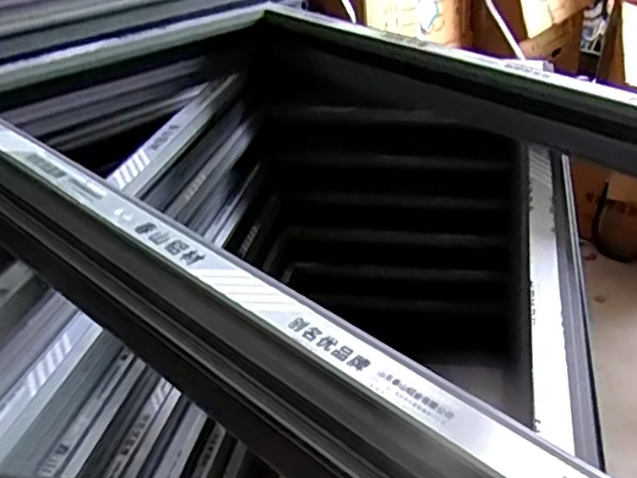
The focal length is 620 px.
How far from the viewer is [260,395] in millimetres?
390

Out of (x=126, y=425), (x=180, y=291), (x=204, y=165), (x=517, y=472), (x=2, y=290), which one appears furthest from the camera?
(x=204, y=165)

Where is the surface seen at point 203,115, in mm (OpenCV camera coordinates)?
(-137, -149, 866)

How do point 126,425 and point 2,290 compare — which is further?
point 126,425

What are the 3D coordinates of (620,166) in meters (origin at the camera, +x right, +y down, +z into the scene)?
(0.330, -0.080, 0.651)

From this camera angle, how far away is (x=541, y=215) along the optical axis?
23.08 inches

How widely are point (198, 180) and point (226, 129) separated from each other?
13.8 cm

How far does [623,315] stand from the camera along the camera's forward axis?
1415 mm

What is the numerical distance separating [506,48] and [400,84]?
0.663 m

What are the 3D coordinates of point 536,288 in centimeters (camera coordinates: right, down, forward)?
(17.8, 4.0, 48.5)

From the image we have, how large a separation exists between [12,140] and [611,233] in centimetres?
138.9

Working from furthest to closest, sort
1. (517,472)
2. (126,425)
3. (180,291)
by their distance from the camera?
(126,425) → (180,291) → (517,472)

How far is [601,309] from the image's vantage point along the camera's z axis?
1.438 metres

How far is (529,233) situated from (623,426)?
0.788m

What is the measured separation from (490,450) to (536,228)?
0.339 m

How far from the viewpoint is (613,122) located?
0.621 meters

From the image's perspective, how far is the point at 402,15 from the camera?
1339 millimetres

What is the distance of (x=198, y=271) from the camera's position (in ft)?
1.356

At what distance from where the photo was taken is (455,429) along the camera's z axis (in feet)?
0.917

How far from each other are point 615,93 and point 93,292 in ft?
1.700

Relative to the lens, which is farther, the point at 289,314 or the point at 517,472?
the point at 289,314

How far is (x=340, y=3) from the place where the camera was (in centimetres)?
124.1

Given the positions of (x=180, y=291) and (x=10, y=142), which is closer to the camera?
(x=180, y=291)
